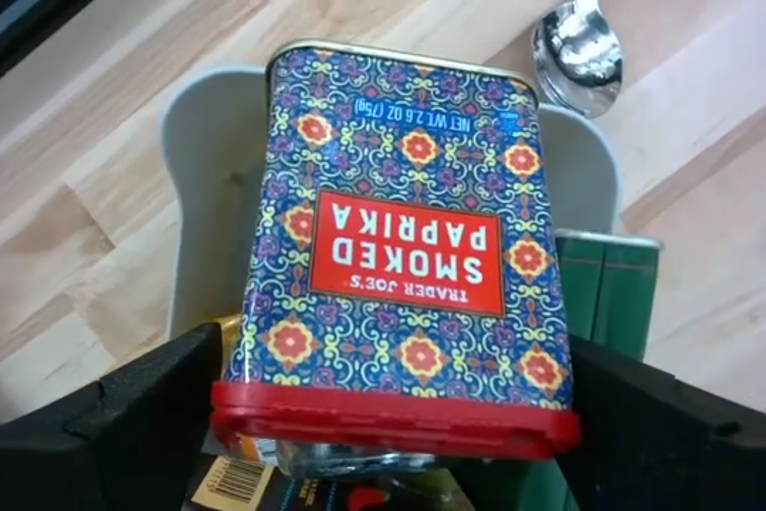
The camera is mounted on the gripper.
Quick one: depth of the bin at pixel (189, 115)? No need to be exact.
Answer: 14 cm.
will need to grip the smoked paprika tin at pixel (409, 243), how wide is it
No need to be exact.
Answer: 6 cm.
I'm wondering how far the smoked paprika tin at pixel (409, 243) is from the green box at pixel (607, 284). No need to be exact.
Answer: 6 cm.
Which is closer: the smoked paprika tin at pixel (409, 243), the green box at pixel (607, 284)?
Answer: The smoked paprika tin.
